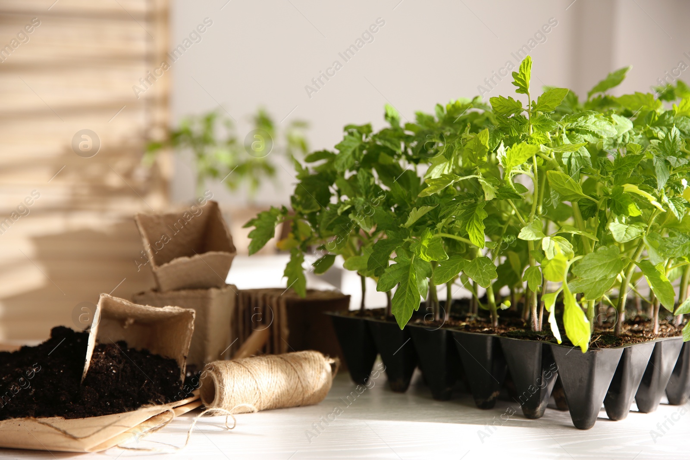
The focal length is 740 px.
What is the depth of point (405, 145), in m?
0.613
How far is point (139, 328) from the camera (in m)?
0.595
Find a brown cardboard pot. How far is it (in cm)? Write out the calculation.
Location: (204, 321)
Edge pixels: (149, 289), (230, 342)
Apparent size = √((230 − 149)² + (342 − 289)²) = 97 px
True size ≈ 8.3 cm
Distance from the camera = focal length × true size ÷ apparent size = 740 × 8.3 ÷ 97 = 63.3 cm
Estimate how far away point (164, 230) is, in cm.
68.4
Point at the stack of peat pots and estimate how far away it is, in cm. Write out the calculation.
Location: (192, 274)
Edge pixels: (177, 212), (214, 360)
Apparent size = √((214 − 177)² + (360 − 212)²) = 153 px
True size ≈ 13.3 cm
Distance from the camera = focal length × true size ÷ apparent size = 740 × 13.3 ÷ 153 = 64.3 cm
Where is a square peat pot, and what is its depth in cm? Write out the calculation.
Location: (142, 330)
Edge pixels: (92, 323), (190, 335)
Apparent size = √((190 − 92)² + (335 − 323)²) = 99 px
True size ≈ 7.6 cm
Distance from the camera = focal length × true size ÷ apparent size = 740 × 7.6 ÷ 99 = 56.8 cm
